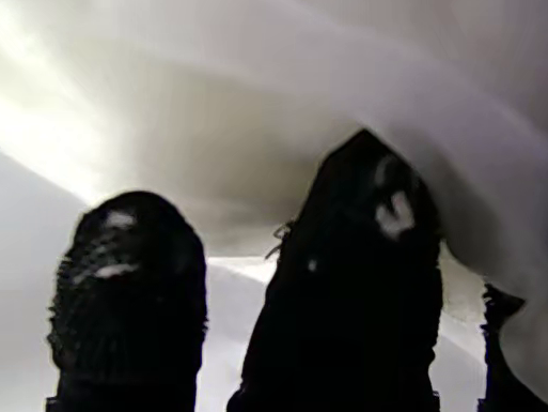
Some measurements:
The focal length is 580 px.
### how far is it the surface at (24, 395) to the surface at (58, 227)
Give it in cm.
15 cm.

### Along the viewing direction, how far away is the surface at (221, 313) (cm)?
56 cm.

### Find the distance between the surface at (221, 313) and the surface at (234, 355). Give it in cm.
5 cm.

